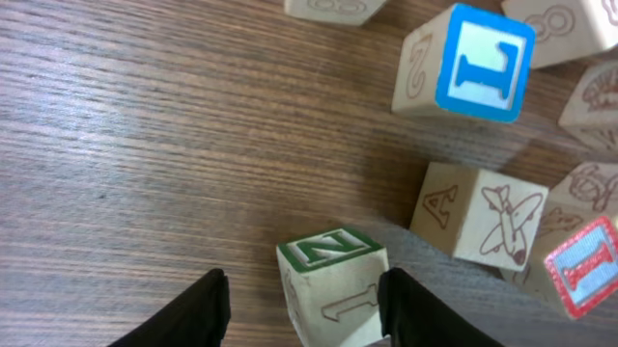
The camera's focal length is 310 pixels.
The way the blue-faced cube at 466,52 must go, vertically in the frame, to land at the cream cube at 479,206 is down.
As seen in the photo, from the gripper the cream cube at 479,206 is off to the right.
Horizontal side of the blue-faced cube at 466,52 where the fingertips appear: left
